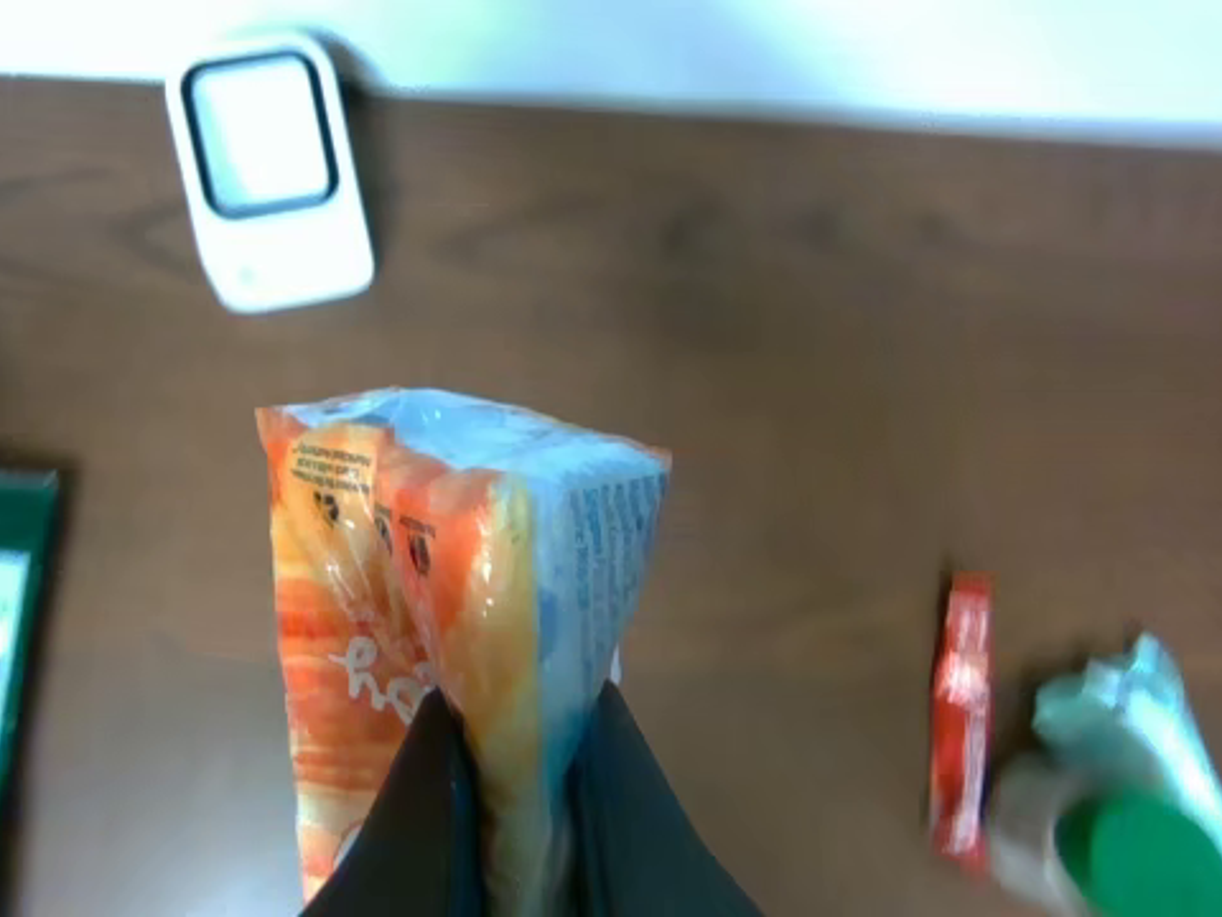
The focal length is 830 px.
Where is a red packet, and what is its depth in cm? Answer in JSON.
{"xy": [961, 689], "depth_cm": 45.3}
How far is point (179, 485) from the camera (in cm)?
46.9
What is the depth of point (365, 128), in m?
0.53
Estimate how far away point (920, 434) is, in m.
0.50
